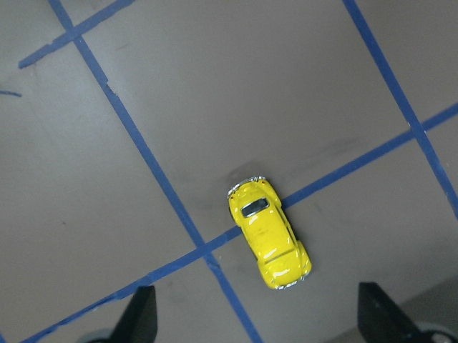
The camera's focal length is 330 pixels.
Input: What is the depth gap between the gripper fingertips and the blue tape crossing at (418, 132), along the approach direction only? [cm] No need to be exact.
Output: 17 centimetres
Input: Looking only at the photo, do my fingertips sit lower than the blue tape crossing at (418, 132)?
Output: Yep
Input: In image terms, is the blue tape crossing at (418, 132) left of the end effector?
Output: Nope
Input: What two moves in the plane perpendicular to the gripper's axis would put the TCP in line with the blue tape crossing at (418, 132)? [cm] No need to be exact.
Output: Right 17 centimetres; up 8 centimetres
